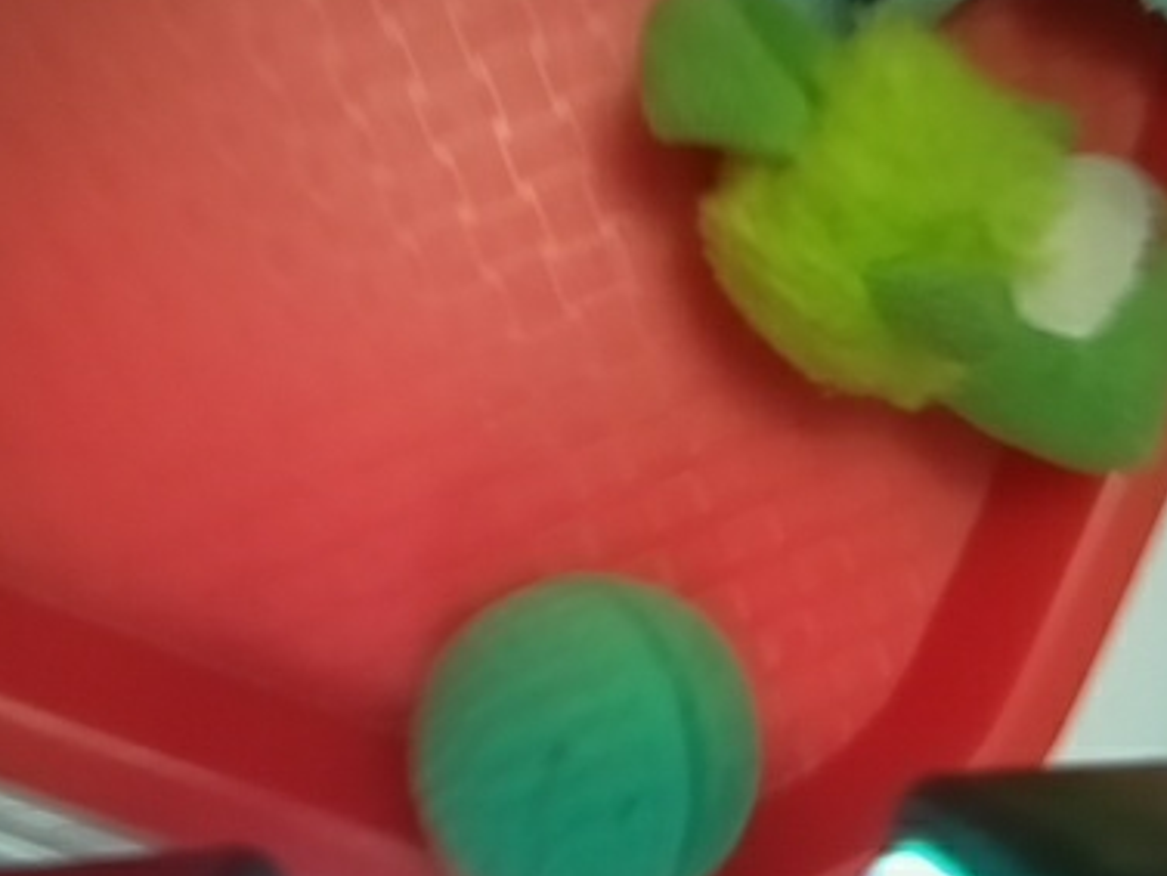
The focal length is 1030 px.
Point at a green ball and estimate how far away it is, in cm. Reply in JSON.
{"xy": [583, 719], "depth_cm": 11.3}
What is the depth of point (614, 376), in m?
0.138
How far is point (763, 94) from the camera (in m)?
0.107
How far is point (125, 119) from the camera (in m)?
0.123
